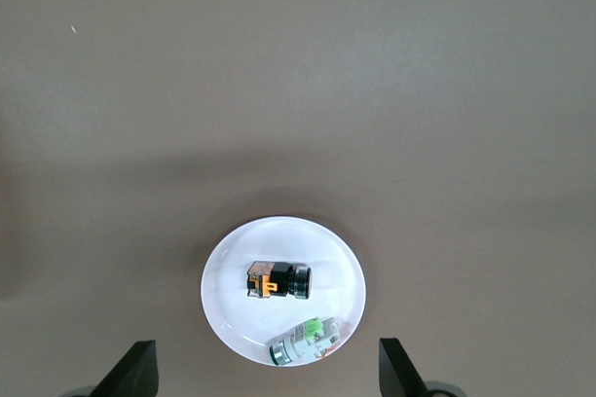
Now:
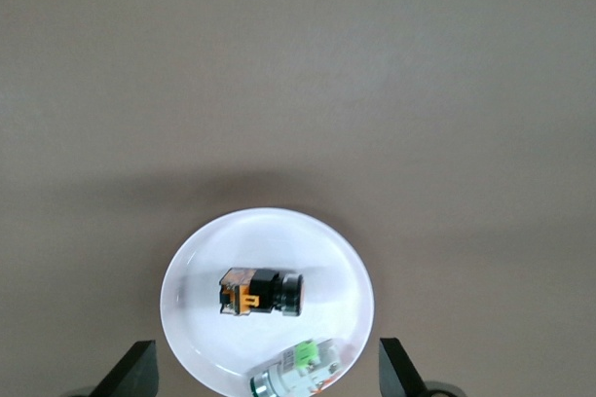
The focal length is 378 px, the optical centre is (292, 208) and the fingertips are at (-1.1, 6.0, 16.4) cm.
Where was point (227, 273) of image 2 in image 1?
[252, 265]
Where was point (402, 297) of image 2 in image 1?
[390, 285]
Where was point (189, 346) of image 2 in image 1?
[222, 322]
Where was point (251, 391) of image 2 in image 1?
[270, 356]
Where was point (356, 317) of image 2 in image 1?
[353, 301]
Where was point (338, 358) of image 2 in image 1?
[338, 332]
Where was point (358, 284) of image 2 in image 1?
[355, 275]
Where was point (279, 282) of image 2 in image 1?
[293, 273]
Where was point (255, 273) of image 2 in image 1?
[274, 266]
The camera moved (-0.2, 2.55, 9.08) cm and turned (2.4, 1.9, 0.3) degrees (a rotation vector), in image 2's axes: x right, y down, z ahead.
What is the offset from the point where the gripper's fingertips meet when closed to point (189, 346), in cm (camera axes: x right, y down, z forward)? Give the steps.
Match in image 1: (222, 322)
Lens distortion: small
With the camera's turn undone = (222, 322) rotated by (-2.4, -1.9, -0.3) degrees = (209, 341)
Parallax in x = 209 - 189 = 20 px
Pixels from centre = 209 - 292 = -83 px
Depth = (focal length * move right - pixels from centre * move ahead) / parallax = (378 * (-0.2) - (-83) * 9.08) / 20 = (-75.6 - (-753.64)) / 20 = 678.04 / 20 = 33.9 cm
Right of the camera = (x - centre x) * depth / focal length = (189 - 292) * 33.9 / 378 = -9.2 cm
Down from the camera = (y - centre y) * depth / focal length = (346 - 208) * 33.9 / 378 = 12.4 cm
From the fingertips = (right, down, depth) - fingertips = (-9.2, 12.4, 33.9) - (-1.1, 6.0, 16.4) = (-8.1, 6.4, 17.5) cm
Between the fingers? no
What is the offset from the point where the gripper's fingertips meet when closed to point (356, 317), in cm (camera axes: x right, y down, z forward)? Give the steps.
Match in image 1: (353, 301)
Lens distortion: small
With the camera's turn undone = (353, 301) rotated by (-2.4, -1.9, -0.3) degrees = (341, 317)
Parallax in x = 341 - 356 = -15 px
Pixels from centre = 341 - 292 = 49 px
Depth = (focal length * move right - pixels from centre * move ahead) / parallax = (378 * (-0.2) - 49 * 9.08) / (-15) = (-75.6 - 444.92) / (-15) = -520.52 / (-15) = 34.7 cm
Right of the camera = (x - centre x) * depth / focal length = (356 - 292) * 34.7 / 378 = 5.9 cm
Down from the camera = (y - centre y) * depth / focal length = (317 - 208) * 34.7 / 378 = 10.0 cm
From the fingertips = (right, down, depth) - fingertips = (5.9, 10.0, 34.7) - (-1.1, 6.0, 16.4) = (7.0, 4.0, 18.3) cm
Between the fingers? no
